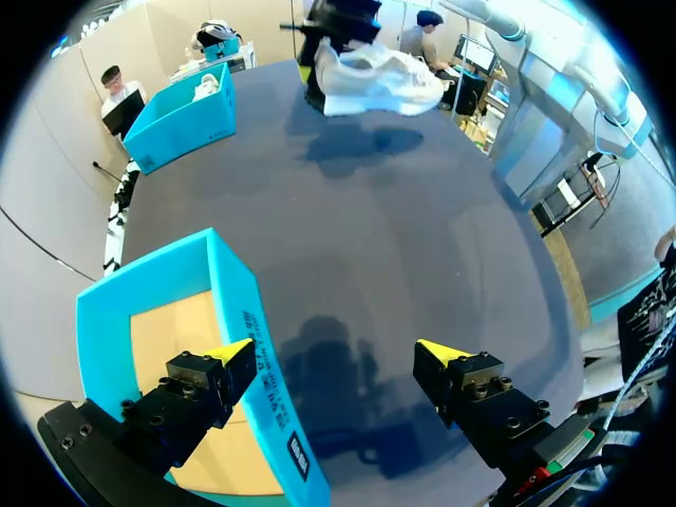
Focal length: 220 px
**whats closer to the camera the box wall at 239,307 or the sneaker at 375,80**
the box wall

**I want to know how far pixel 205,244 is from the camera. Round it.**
21 centimetres

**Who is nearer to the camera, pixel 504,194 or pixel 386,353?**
pixel 386,353

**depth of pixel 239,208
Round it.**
38 centimetres

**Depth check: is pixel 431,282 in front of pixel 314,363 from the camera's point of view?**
no

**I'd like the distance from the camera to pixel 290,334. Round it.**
30 centimetres

